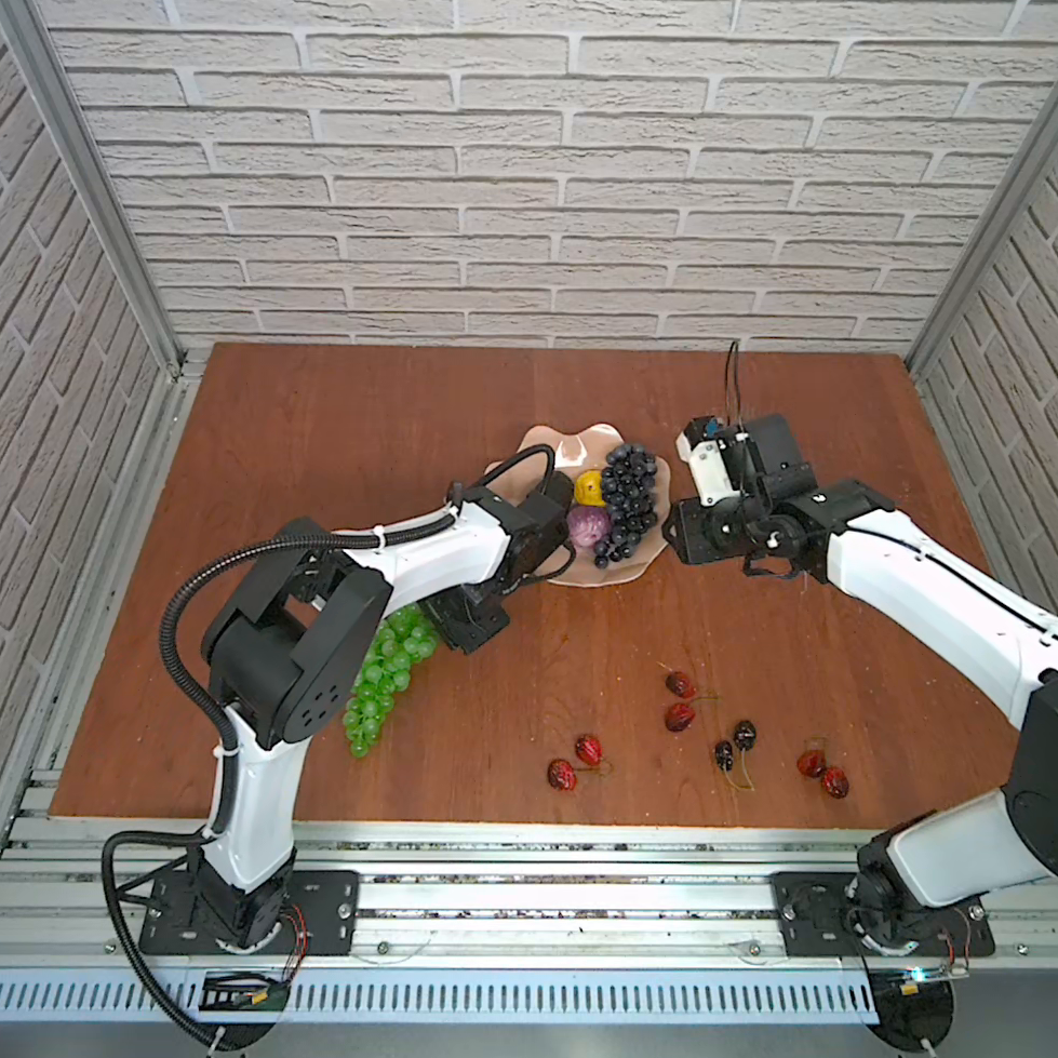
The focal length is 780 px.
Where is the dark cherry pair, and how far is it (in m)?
(745, 733), 0.849 m
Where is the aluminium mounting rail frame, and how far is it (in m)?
(461, 924), 0.761 m
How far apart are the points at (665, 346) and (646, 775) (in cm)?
66.9
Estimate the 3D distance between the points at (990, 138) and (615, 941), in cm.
103.9
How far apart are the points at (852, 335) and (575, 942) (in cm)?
96.6
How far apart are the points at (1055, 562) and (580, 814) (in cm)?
66.5
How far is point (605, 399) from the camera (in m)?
1.211
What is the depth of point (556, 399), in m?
1.194
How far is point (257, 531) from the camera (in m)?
1.031
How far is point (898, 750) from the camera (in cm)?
86.8
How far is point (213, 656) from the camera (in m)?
0.544
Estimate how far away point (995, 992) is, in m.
0.728
